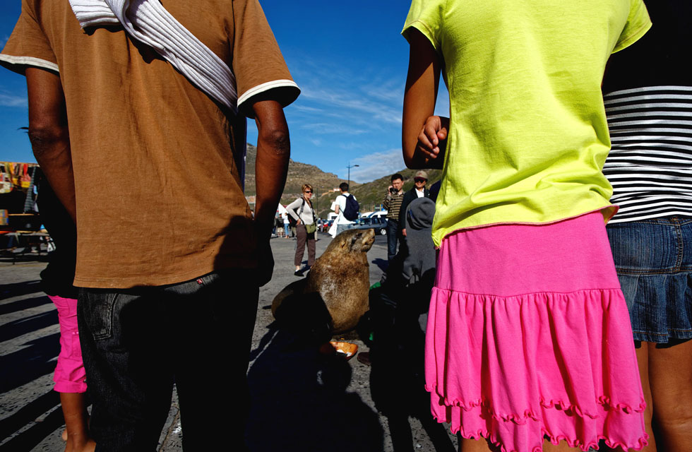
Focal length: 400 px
Estimate how far from the lens the spot at pixel (475,90) is.
Options: 97.6 centimetres | 198.0 centimetres | 139.0 centimetres
97.6 centimetres

The brown fur seal near (339,279) or the pink pants near (68,349), farther from camera?
Options: the pink pants | the brown fur seal
the brown fur seal

Could you estimate how far the spot at pixel (81,104) is from the camera?
Options: 67.1 centimetres | 106.6 centimetres
106.6 centimetres

I want to know how far the pink pants near (68,349) is from the brown fur seal near (339,279).
Options: 163.8 centimetres | 44.9 centimetres | 85.7 centimetres
163.8 centimetres

